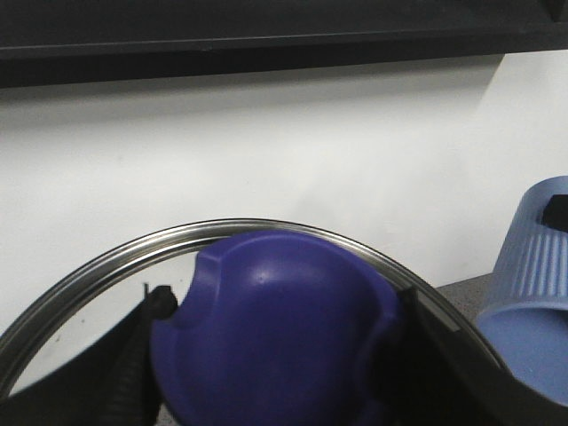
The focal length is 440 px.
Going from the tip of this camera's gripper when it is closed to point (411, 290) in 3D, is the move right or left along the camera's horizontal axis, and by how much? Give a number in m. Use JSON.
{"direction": "right", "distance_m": 0.032}

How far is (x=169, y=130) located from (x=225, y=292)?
25.7cm

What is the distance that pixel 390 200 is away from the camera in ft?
1.52

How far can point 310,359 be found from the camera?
106mm

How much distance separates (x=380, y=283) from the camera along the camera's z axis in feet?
0.37

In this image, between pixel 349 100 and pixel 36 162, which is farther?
pixel 349 100

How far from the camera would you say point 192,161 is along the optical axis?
1.189 feet

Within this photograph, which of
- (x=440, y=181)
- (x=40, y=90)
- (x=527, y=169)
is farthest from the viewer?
(x=527, y=169)

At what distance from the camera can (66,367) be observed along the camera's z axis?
7.4cm

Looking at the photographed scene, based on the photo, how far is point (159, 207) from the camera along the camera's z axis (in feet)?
1.22

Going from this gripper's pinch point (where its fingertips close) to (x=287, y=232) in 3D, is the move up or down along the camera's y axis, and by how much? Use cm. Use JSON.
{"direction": "up", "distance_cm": 2.3}

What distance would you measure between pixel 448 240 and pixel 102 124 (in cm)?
40.3

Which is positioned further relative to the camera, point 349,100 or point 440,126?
point 440,126

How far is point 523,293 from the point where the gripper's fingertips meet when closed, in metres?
0.15

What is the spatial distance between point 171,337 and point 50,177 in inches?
11.00

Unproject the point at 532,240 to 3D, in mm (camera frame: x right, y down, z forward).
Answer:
(134, 25, 239)

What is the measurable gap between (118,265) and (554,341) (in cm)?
20.5

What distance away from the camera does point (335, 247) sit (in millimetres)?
121

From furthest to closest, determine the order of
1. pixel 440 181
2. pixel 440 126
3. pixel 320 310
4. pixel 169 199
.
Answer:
pixel 440 181
pixel 440 126
pixel 169 199
pixel 320 310

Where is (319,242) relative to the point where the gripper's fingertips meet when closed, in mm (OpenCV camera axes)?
(10, -20, 5)

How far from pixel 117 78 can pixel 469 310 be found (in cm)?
46.6

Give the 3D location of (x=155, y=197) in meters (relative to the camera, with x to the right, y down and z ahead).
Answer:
(-0.107, 0.002, 0.366)

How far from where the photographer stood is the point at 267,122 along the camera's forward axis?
371mm

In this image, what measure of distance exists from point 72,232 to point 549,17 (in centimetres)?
41.7

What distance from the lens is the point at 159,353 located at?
0.298 feet

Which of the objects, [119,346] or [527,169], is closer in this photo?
[119,346]

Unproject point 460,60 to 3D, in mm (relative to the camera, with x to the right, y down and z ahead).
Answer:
(165, -126, 414)
